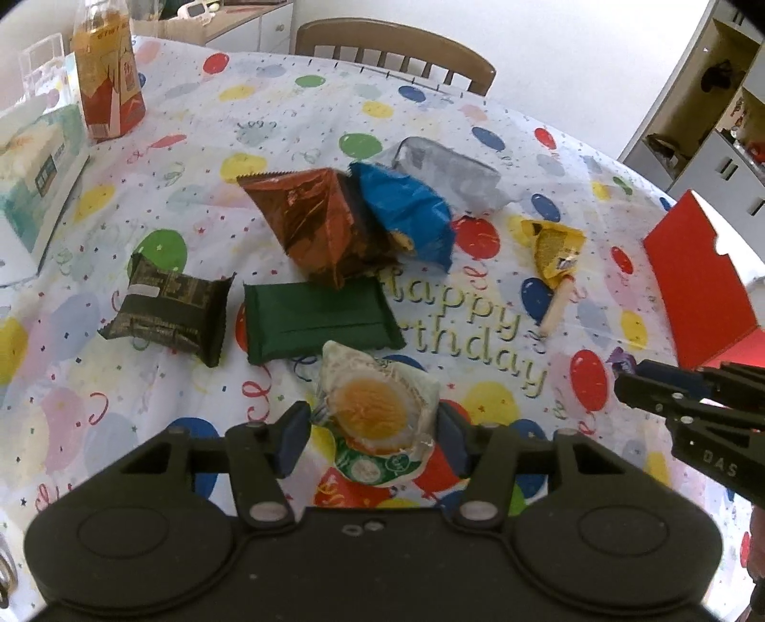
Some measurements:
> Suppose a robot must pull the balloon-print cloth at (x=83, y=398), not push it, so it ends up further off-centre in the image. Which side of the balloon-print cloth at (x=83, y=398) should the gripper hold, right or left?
Left
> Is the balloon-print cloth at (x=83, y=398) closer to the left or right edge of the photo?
Left
